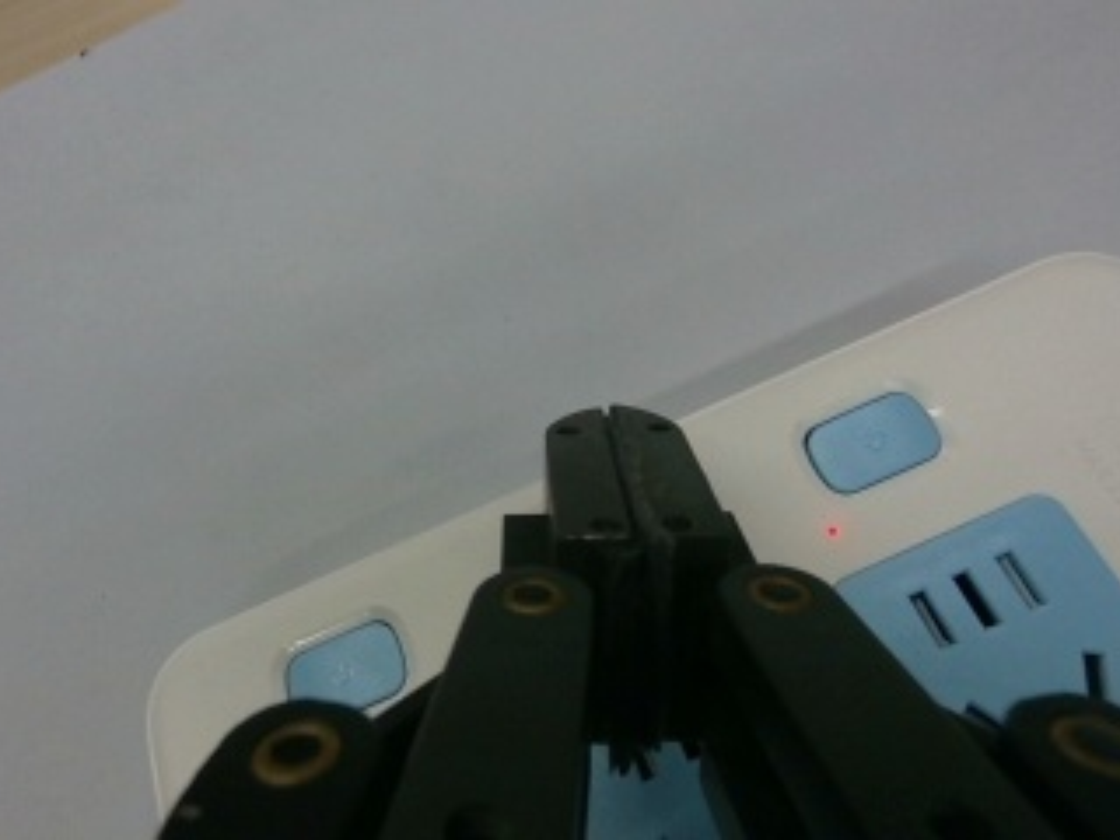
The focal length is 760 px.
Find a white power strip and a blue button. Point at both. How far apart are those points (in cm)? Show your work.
White power strip: pixel (1093, 411), depth ≈ 10.7 cm
Blue button: pixel (869, 446), depth ≈ 11.0 cm
Gap in the image plane ≈ 3.1 cm
Depth gap = 11.0 - 10.7 = 0.3 cm
Straight-line distance = sqrt(gap in the image plane^2 + depth gap^2) = sqrt(3.1^2 + 0.3^2) = 3.1 cm
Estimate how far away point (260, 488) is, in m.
0.158
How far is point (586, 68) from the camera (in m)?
0.189
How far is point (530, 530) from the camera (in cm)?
8.9
